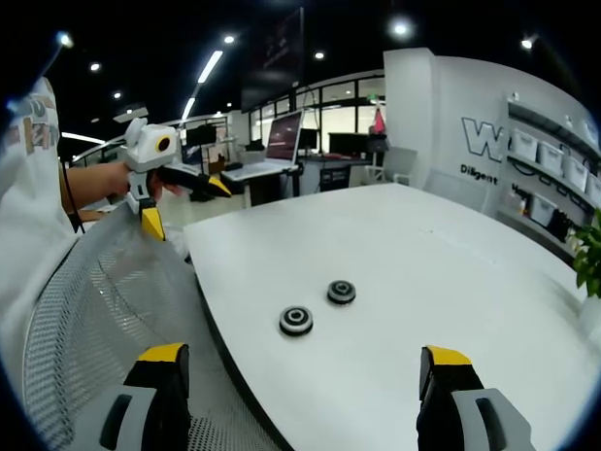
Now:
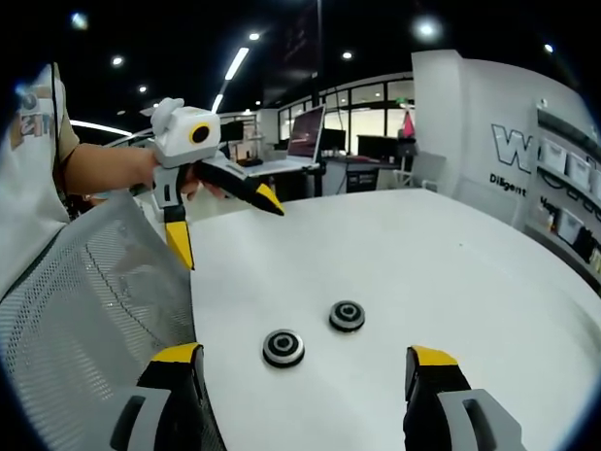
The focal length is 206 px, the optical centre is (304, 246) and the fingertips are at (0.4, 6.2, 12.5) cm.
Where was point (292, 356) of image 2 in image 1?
[304, 325]
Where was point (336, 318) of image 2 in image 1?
[333, 293]
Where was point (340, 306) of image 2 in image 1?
[335, 284]
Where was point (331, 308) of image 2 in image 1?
[328, 286]
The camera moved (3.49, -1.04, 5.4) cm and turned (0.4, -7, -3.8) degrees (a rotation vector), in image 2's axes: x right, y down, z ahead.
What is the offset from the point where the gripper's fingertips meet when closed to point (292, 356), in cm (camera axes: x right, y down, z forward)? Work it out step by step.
In image 1: (304, 325)
Lens distortion: large, but it has little effect on this depth
Corrected for the turn = (304, 325) rotated by (-0.4, 7, 3.8) degrees = (324, 328)
Shift in x = 324 - 292 = 32 px
Pixels from centre = 324 - 304 = 20 px
Depth = (focal length · move right - pixels from centre · move ahead) / shift = (206 · 3.49 - 20 · 5.4) / 32 = (718.94 - 108) / 32 = 610.94 / 32 = 19.1 cm
Right of the camera ≈ -1.3 cm
Down from the camera ≈ 11.3 cm
From the fingertips = (right, down, depth) - fingertips = (-1.3, 11.3, 19.1) - (0.4, 6.2, 12.5) = (-1.7, 5.1, 6.6) cm
Would closing now pinch that exact spot? no
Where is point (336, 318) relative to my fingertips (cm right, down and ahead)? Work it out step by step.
In image 1: (333, 293)
Lens distortion: small
Corrected for the turn = (333, 293) rotated by (-0.4, 7, 3.8) degrees = (356, 298)
Shift in x = 356 - 336 = 20 px
Pixels from centre = 356 - 304 = 52 px
Depth = (focal length · move right - pixels from centre · move ahead) / shift = (206 · 3.49 - 52 · 5.4) / 20 = (718.94 - 280.8) / 20 = 438.14 / 20 = 21.9 cm
Right of the camera ≈ 3.6 cm
Down from the camera ≈ 8.0 cm
From the fingertips = (right, down, depth) - fingertips = (3.6, 8.0, 21.9) - (0.4, 6.2, 12.5) = (3.2, 1.8, 9.4) cm
Would closing now pinch that exact spot? no
